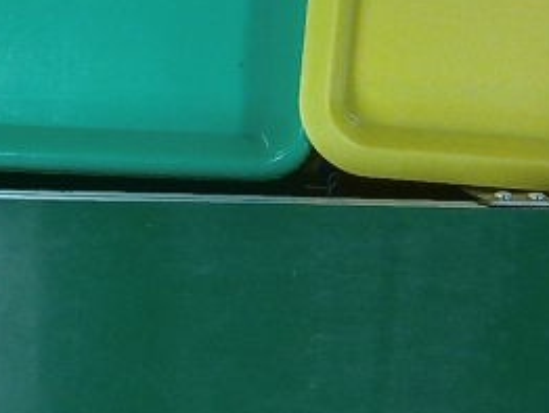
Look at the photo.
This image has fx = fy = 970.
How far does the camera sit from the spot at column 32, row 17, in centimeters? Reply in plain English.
Its depth is about 47.4 cm.
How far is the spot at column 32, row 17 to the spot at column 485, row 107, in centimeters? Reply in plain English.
Around 22.9 cm, point to point.
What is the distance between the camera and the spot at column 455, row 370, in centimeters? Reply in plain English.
Approximately 44.1 cm.
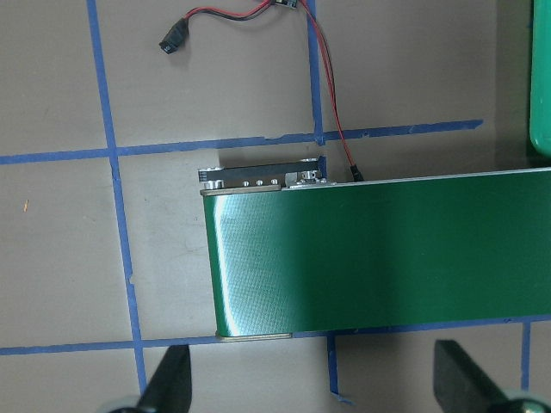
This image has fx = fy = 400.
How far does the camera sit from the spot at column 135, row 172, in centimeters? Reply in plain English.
Its depth is about 46.4 cm.
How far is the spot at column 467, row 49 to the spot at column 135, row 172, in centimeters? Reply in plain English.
Around 39.7 cm, point to point.
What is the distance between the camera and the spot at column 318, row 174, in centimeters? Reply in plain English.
Approximately 42.5 cm.
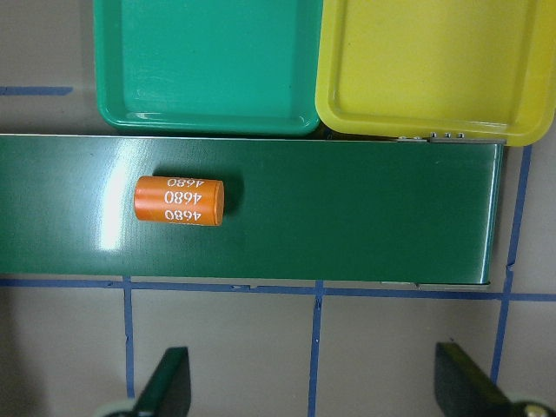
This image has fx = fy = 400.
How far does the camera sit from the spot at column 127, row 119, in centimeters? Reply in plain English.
Its depth is about 45.8 cm.
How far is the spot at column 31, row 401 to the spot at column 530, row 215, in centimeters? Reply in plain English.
Around 69.7 cm, point to point.
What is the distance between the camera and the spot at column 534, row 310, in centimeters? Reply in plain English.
Approximately 51.5 cm.
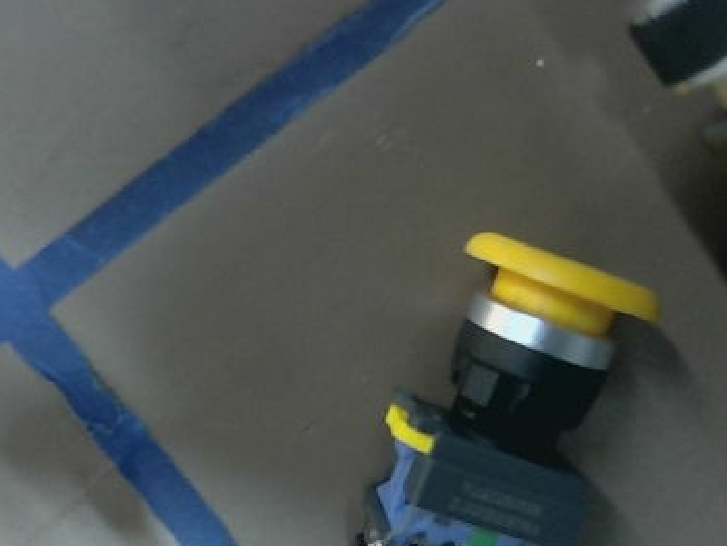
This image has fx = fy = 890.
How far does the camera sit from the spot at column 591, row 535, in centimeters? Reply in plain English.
Its depth is about 20.1 cm.
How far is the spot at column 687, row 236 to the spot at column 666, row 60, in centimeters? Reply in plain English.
Around 7.4 cm, point to point.
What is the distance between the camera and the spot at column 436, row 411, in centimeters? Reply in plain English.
Approximately 17.8 cm.
